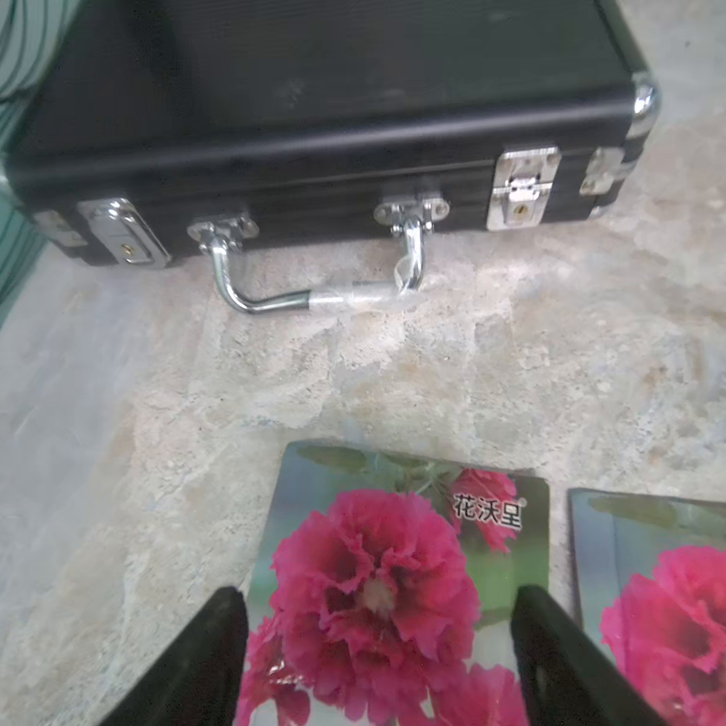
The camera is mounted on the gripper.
Determine the left-right offset of the end magenta packet at pixel (402,552) from the fingertips. (in cm)
Answer: 1.0 centimetres right
Question for the scene: gripper goes 8 centimetres ahead in its facing direction — is the end magenta packet at pixel (402,552) still beyond it?
Answer: no
